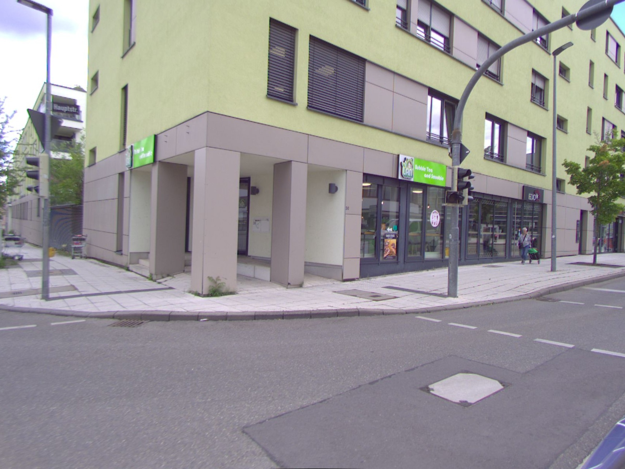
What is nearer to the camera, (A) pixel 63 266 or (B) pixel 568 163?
(A) pixel 63 266

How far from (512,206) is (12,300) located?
18.7 metres

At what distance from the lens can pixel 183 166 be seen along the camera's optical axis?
11453mm

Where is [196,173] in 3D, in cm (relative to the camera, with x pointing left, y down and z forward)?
(269, -136, 900)

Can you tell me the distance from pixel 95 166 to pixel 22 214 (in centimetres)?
4705

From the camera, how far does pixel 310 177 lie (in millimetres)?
12072

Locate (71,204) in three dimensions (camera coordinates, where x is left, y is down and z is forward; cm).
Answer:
(1446, -176, 2343)

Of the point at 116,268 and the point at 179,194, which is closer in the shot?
the point at 179,194

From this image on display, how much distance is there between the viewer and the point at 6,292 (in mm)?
8794

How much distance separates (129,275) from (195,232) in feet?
13.6

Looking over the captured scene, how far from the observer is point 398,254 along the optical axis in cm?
1314

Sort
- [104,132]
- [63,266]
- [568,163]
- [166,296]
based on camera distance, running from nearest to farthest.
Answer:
1. [166,296]
2. [63,266]
3. [104,132]
4. [568,163]

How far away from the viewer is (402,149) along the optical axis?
12.7m

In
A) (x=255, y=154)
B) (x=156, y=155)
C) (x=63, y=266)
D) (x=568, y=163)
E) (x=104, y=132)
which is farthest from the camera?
(x=568, y=163)

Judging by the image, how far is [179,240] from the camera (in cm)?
1148

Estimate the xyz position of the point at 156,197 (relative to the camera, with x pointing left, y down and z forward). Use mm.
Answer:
(4400, -1014, 11029)

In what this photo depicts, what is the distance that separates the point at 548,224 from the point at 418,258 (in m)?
11.1

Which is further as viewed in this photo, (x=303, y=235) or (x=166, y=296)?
(x=303, y=235)

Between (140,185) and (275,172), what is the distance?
5644mm

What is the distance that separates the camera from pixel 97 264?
14519mm

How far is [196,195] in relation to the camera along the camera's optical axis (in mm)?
8981

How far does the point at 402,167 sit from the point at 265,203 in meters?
4.71

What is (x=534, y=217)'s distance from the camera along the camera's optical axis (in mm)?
19818
